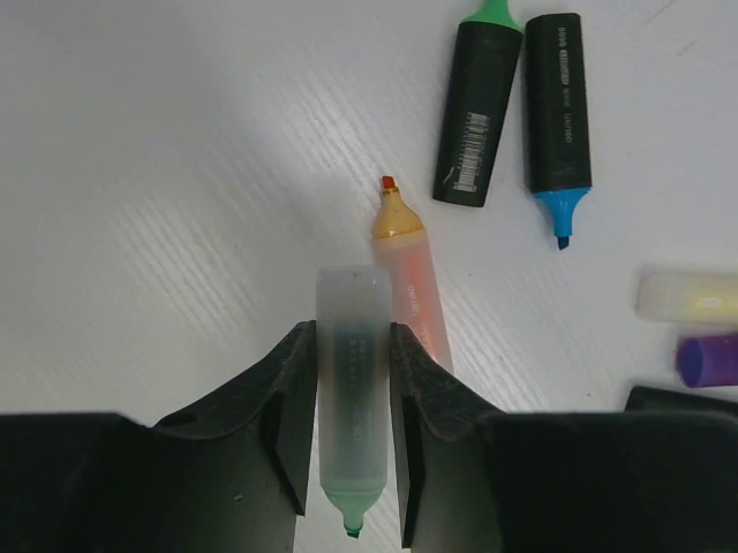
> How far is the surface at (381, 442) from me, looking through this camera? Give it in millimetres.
Approx. 157 millimeters.
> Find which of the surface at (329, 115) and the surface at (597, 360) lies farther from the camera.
The surface at (597, 360).
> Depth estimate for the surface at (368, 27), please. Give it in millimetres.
Approx. 188 millimeters.
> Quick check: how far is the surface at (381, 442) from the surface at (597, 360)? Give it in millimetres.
Approx. 132 millimeters.
